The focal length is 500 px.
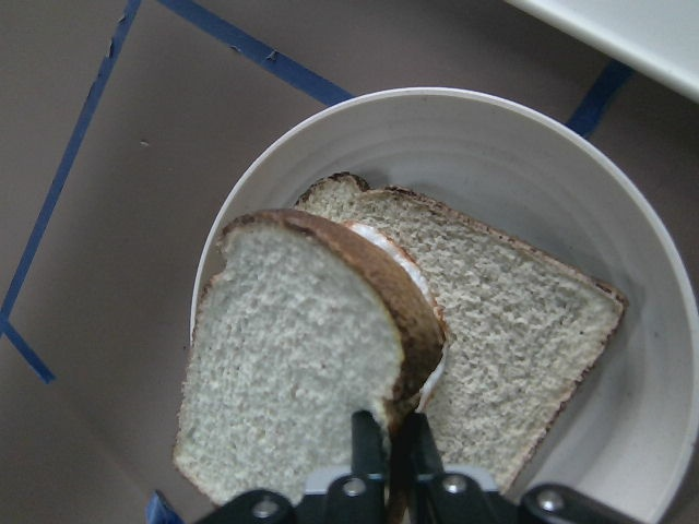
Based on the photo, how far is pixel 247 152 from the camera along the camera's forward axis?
251 mm

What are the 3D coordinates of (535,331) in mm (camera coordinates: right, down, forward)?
(63, 25, 177)

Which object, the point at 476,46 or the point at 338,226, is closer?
the point at 338,226

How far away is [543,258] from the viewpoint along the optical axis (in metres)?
0.176

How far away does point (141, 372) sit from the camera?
0.936 ft

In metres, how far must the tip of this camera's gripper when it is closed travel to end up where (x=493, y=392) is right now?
0.048

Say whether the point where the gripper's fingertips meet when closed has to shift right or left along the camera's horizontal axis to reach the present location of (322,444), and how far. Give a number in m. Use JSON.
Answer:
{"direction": "left", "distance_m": 0.021}

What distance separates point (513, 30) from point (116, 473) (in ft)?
1.023

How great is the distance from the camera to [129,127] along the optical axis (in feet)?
0.934

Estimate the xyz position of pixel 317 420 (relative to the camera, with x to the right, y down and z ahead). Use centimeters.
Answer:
(-1.2, 5.2, 16.2)

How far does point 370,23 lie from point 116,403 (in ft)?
0.817

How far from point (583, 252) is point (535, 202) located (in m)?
0.025

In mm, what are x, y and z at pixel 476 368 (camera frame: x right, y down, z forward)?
(45, 41, 187)

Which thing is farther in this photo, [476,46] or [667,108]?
[476,46]

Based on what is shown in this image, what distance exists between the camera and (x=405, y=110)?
0.191 metres

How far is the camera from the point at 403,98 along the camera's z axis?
18.7 centimetres

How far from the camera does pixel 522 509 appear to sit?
10.6 centimetres

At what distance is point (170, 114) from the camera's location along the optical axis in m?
0.271

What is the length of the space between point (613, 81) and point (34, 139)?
32.8 cm

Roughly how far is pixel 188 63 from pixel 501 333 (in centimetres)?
20.9

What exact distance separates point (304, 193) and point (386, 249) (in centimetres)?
4.8

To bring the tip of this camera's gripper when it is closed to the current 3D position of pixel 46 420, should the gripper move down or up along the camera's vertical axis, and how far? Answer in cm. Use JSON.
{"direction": "down", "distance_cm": 4.4}

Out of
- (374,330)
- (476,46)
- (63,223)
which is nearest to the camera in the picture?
(374,330)

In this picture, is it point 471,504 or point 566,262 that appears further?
point 566,262

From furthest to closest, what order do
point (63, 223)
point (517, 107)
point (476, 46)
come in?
point (63, 223) → point (476, 46) → point (517, 107)

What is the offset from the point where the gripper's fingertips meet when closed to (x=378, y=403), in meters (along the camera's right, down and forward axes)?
(-0.004, -0.019, -0.017)

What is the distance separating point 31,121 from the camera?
0.321 meters
